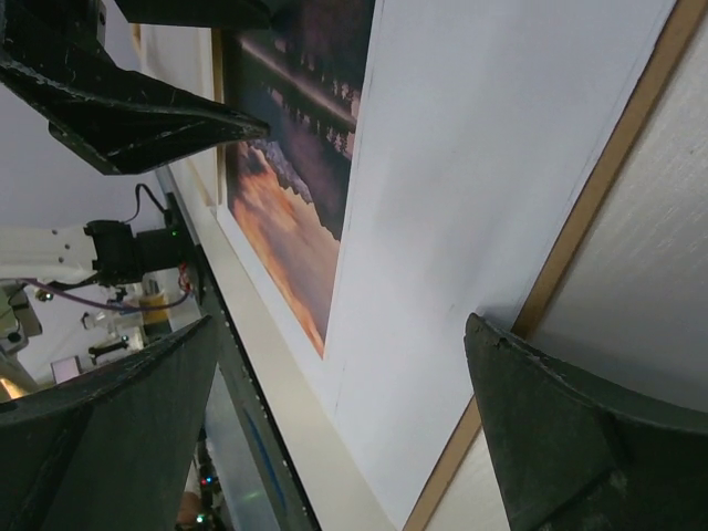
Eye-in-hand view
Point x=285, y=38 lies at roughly 22.7 cm from the camera.
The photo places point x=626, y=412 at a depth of 7.6 cm.
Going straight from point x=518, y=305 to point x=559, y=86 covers 6.2 cm.
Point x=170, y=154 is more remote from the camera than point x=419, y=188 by 6.3 cm.
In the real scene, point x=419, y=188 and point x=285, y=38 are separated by 12.8 cm, point to point.
